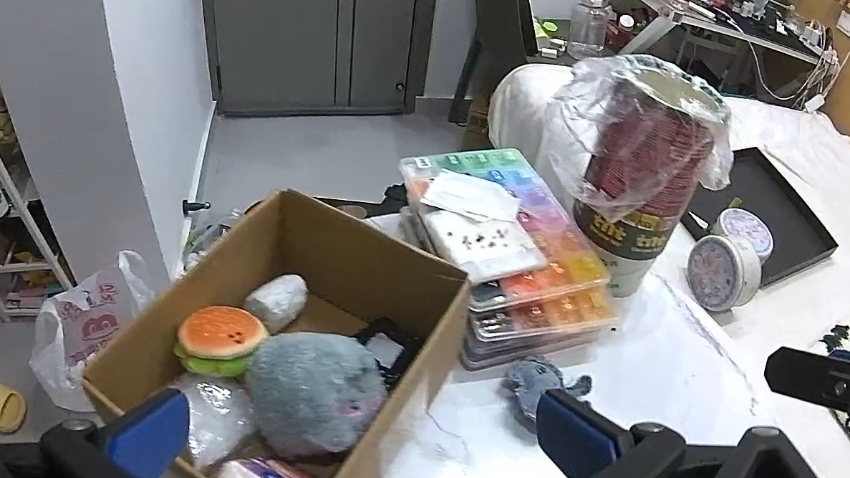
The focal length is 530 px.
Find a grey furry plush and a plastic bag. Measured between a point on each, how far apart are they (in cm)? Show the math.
Grey furry plush: at (317, 390), depth ≈ 28.9 cm
Plastic bag: at (82, 317), depth ≈ 102.6 cm
Offset in the image plane ≈ 57.8 cm
Depth offset = 102.6 − 28.9 = 73.7 cm
Straight-line distance = √(offset in the image plane² + depth offset²) = √(57.8² + 73.7²) = 93.7 cm
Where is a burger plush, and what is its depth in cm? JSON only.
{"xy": [218, 339], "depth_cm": 32.6}
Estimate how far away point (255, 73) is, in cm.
184.9
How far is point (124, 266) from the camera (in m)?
0.93
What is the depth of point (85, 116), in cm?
87.8
